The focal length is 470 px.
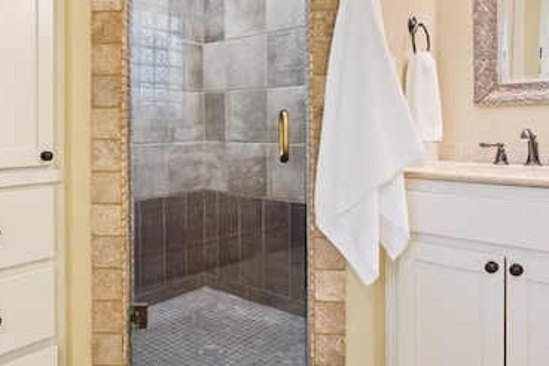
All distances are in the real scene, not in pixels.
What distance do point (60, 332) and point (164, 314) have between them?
63 centimetres

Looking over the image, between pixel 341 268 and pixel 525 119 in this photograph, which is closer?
pixel 341 268

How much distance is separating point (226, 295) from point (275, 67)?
120 centimetres

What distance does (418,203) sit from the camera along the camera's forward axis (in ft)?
5.48

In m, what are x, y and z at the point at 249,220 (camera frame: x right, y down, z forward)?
(-0.14, 0.20, 2.53)

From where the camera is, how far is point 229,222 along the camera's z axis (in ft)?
8.44

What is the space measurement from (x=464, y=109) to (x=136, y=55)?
58.4 inches

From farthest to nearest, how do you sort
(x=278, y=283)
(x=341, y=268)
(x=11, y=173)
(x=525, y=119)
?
(x=278, y=283)
(x=525, y=119)
(x=341, y=268)
(x=11, y=173)

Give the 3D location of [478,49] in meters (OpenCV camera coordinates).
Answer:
(0.83, -0.56, 2.03)

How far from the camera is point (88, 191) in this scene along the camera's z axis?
1558 mm

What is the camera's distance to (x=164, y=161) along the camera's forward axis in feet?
7.88

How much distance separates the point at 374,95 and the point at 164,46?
134 cm

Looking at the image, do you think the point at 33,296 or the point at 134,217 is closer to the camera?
the point at 33,296

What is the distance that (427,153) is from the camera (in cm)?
203

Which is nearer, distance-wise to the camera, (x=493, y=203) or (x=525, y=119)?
(x=493, y=203)

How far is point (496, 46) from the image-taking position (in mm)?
2001

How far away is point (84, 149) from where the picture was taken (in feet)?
5.06

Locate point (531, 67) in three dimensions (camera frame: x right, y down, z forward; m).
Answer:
(1.00, -0.46, 1.96)

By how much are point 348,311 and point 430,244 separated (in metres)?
0.35

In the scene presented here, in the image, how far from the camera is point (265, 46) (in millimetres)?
2396

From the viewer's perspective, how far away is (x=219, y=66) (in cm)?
254

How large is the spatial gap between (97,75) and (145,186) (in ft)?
2.59

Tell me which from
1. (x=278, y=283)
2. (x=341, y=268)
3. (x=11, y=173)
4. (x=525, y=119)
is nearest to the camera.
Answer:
(x=11, y=173)
